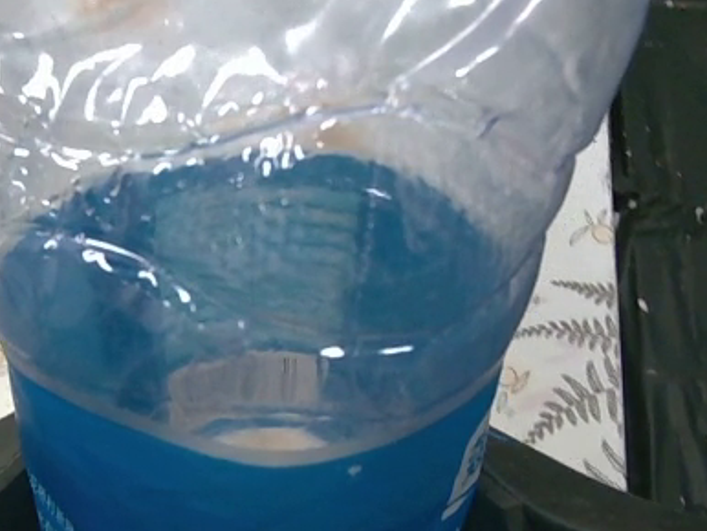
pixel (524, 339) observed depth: 26.3cm.
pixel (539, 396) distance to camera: 25.2cm.
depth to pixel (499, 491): 8.2cm.
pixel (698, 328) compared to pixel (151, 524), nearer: Pixel (151, 524).
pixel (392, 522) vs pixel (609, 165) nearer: Pixel (392, 522).
